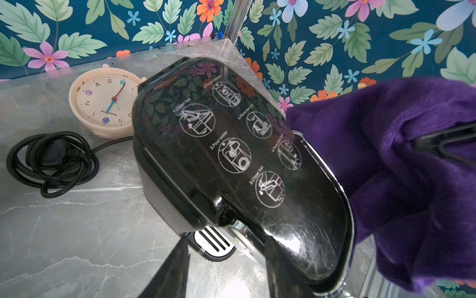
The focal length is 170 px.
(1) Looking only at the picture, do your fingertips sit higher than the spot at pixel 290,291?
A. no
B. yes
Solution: B
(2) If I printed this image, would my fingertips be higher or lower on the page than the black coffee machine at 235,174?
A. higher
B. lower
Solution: B
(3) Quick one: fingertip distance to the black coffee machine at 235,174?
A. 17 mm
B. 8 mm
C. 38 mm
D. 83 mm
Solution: C
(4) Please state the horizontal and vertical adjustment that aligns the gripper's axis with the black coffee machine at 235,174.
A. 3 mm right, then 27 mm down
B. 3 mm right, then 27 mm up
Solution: B
